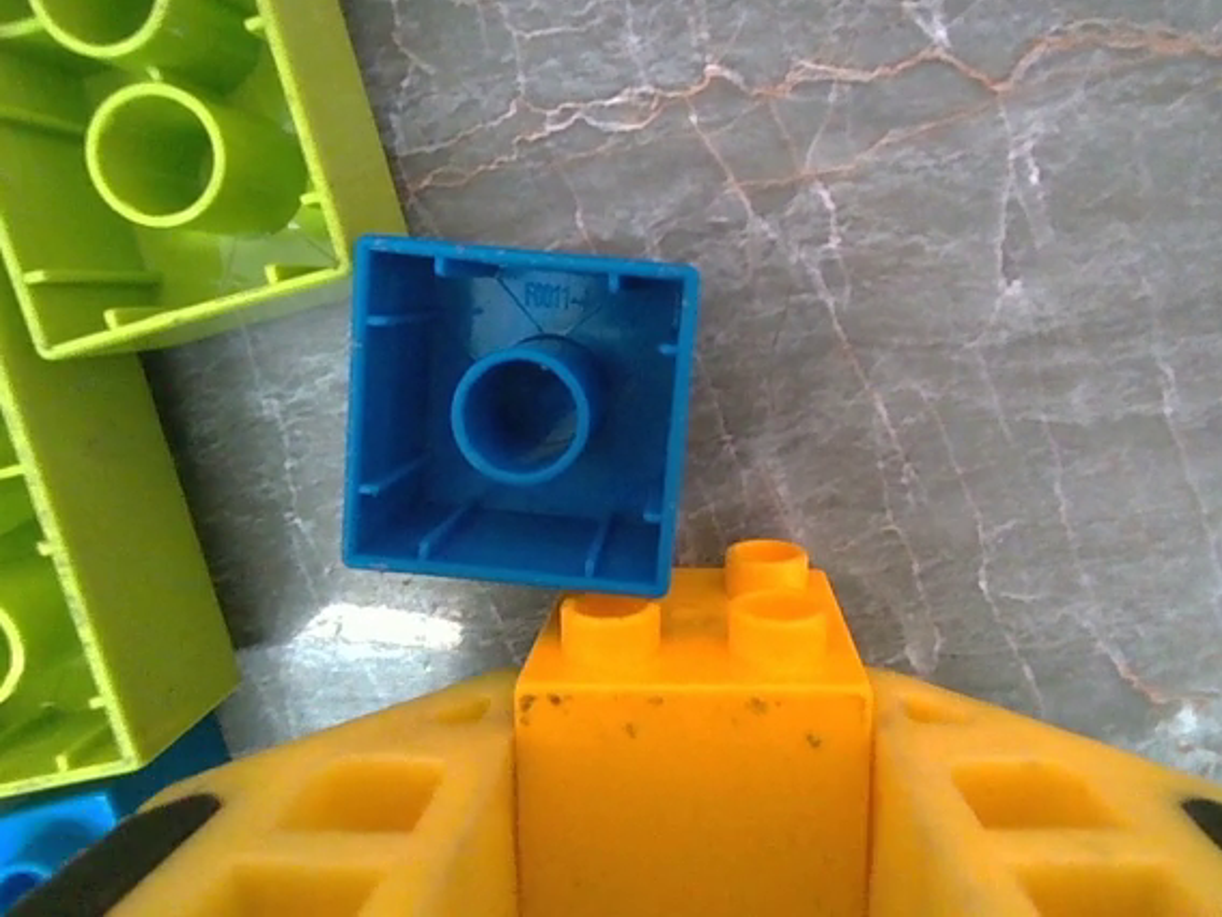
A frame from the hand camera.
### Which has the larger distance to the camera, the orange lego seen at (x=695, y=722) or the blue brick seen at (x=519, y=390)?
The blue brick.

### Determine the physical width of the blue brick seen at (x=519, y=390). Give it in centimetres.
3.1 cm.

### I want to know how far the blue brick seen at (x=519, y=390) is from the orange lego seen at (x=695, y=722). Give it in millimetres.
42 mm.

